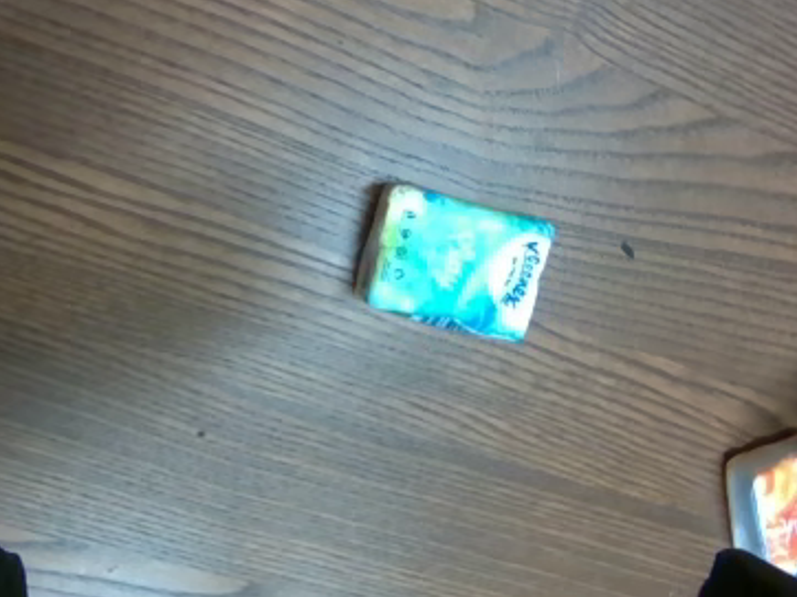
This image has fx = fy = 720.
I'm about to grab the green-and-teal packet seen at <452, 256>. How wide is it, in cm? 5.0 centimeters or so.
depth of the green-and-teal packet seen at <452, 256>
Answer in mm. 298 millimeters, roughly.
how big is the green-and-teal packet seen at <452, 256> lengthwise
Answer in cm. Looks like 7.6 centimeters.
